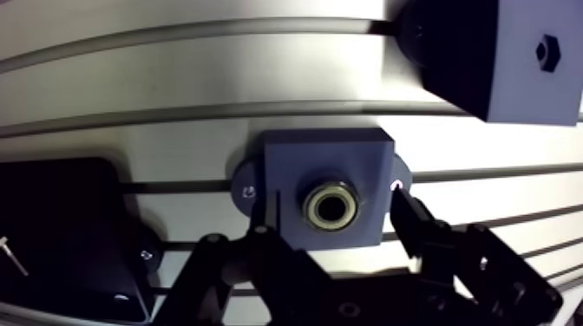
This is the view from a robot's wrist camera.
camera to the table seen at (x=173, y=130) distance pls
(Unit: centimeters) 20.0 cm
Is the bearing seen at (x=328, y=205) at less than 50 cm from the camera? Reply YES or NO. YES
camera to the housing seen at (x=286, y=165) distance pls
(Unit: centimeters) 18.6 cm
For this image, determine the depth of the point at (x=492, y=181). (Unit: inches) 8.9 in
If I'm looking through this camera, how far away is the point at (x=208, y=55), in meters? 0.181 m
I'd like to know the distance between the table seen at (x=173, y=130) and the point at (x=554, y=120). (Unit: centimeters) 22.3 cm
